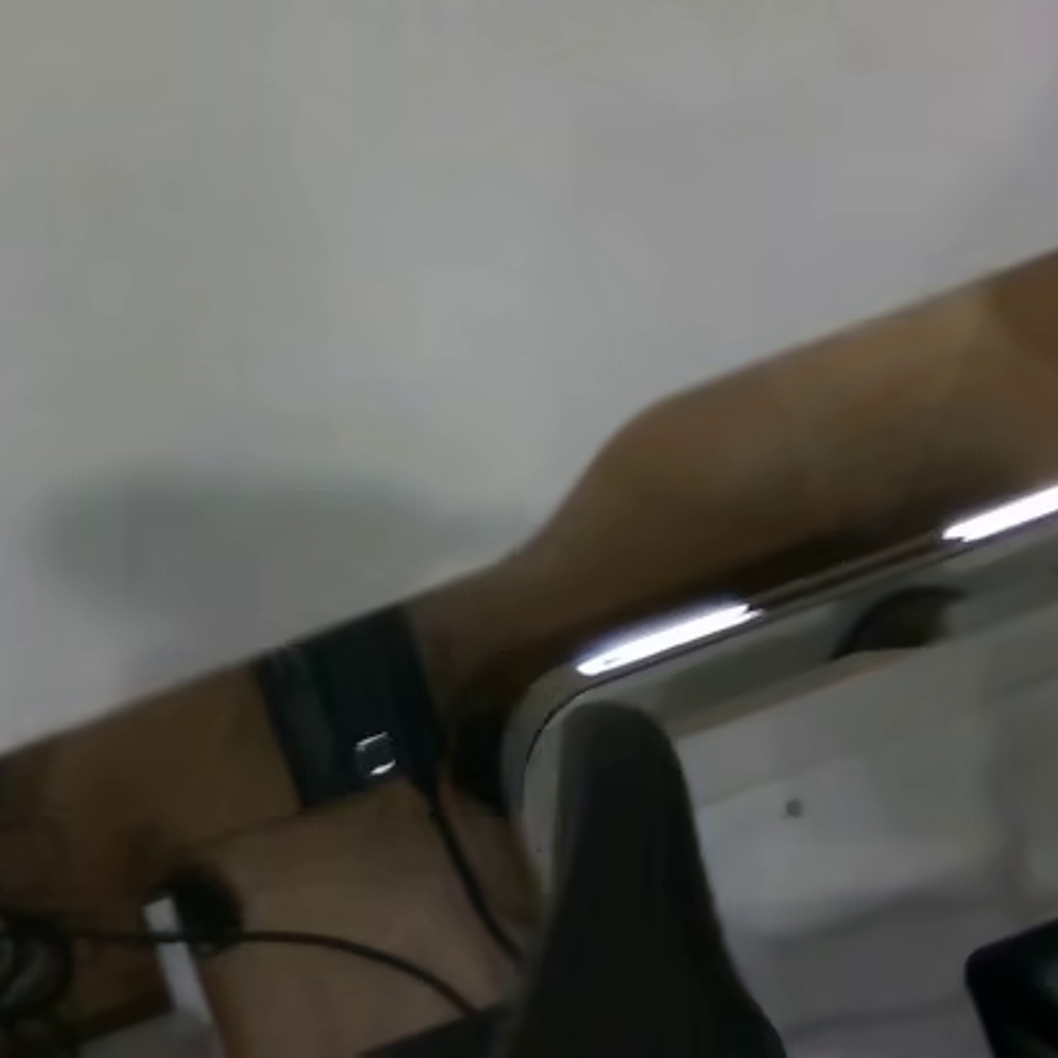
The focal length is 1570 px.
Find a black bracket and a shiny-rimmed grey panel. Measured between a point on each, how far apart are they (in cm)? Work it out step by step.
Black bracket: at (347, 712), depth ≈ 140.5 cm
Shiny-rimmed grey panel: at (815, 599), depth ≈ 104.4 cm
Gap across the image ≈ 34.1 cm
Depth gap = 140.5 - 104.4 = 36.1 cm
Distance = √(gap across the image² + depth gap²) = √(34.1² + 36.1²) = 49.7 cm
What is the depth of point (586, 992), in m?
0.087
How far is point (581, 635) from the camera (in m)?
1.479
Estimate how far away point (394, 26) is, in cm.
40.9
